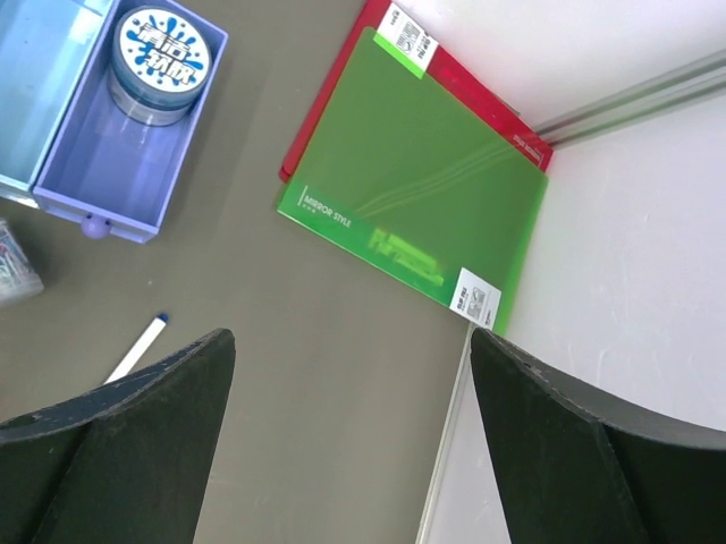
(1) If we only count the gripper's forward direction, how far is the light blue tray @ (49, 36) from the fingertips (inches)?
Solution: 11.0 in
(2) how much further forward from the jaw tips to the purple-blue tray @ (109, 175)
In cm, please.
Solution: 21.0 cm
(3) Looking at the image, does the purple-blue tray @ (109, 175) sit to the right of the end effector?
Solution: no
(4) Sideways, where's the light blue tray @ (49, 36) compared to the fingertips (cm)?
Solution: 23.7 cm left
